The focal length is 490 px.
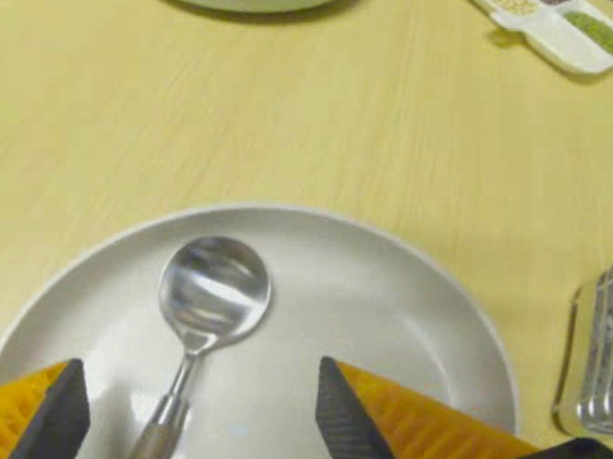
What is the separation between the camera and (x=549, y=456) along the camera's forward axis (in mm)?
82

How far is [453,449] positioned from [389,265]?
0.393 ft

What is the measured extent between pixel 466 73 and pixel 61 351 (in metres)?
0.315

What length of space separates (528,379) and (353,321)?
9.7 centimetres

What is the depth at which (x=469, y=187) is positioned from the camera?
0.264 meters

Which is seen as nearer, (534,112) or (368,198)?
(368,198)

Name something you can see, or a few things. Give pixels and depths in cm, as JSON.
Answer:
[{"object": "spoon", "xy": [180, 369], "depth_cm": 18.3}, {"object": "pale round plate", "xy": [403, 324], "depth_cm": 20.8}]

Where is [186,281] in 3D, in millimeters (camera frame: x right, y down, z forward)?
(-49, 25, 197)

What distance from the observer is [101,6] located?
305 millimetres

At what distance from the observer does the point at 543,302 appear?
9.15 inches

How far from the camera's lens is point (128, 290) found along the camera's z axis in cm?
19.3

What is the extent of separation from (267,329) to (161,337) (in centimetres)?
4.4

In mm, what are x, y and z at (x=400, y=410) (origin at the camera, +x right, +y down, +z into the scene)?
(27, 56, 122)

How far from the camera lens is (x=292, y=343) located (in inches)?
7.81

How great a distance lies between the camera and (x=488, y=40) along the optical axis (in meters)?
0.348

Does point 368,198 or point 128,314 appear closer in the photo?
point 128,314

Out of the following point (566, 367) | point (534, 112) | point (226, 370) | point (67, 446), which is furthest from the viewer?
point (534, 112)

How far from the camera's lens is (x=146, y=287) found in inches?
7.73
